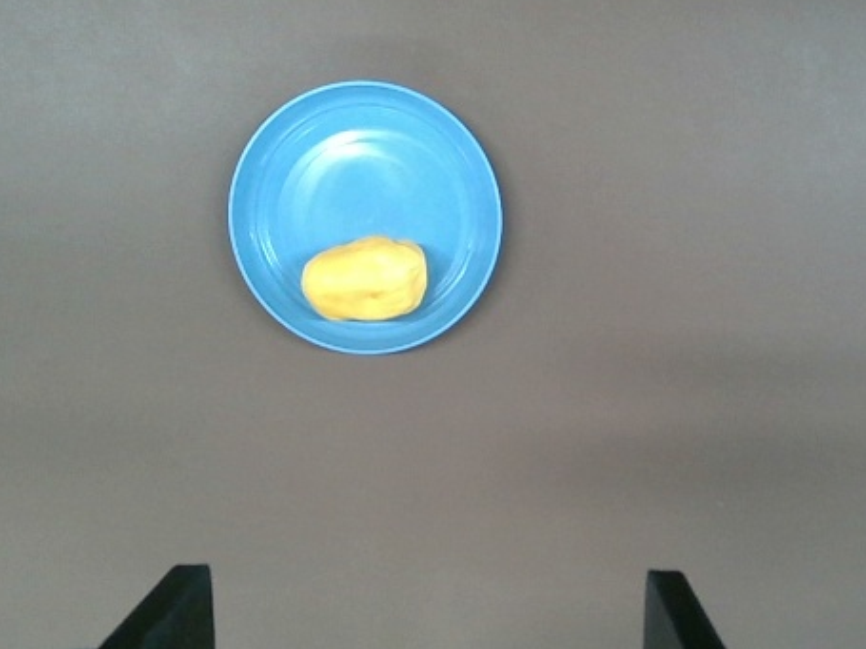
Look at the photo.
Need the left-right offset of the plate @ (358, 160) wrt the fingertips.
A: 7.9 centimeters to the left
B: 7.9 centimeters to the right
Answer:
A
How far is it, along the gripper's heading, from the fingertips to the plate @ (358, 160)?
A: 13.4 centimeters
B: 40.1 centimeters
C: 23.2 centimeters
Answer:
B
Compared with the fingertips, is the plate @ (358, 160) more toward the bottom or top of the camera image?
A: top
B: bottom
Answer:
A
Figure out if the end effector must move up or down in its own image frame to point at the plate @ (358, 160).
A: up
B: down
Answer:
A
